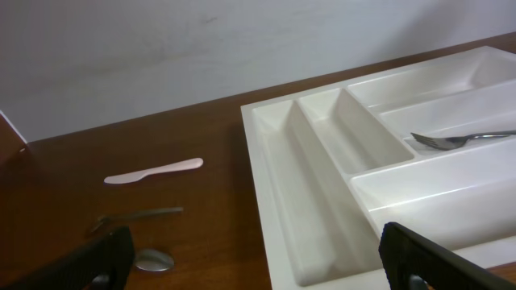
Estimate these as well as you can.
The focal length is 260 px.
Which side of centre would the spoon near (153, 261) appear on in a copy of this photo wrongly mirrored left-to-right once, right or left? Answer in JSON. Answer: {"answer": "right"}
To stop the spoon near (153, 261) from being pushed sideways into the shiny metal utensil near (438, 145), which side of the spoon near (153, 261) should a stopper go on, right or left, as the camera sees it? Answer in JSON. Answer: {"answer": "right"}
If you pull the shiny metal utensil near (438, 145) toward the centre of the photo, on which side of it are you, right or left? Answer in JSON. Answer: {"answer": "left"}
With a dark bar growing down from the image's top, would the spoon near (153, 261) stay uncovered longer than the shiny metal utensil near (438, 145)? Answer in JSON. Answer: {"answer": "yes"}
